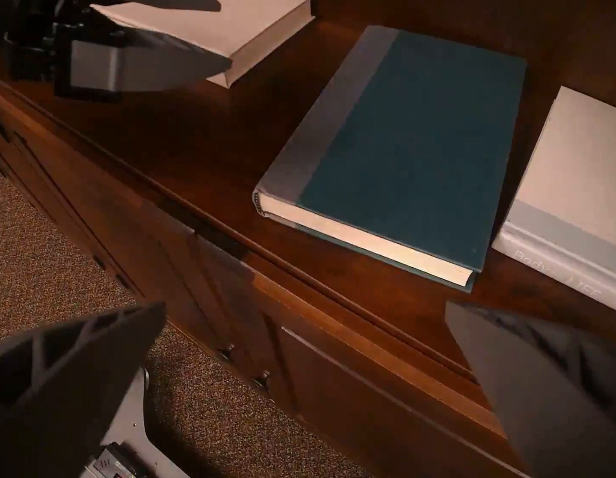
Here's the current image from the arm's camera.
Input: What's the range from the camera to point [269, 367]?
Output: approx. 52.8 cm
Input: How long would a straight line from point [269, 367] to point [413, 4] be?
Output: approx. 44.6 cm
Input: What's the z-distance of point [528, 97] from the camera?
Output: approx. 37.6 cm
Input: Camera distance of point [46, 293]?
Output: approx. 115.0 cm
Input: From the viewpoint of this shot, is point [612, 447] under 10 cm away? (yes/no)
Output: yes
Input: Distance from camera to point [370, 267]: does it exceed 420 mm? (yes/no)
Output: no
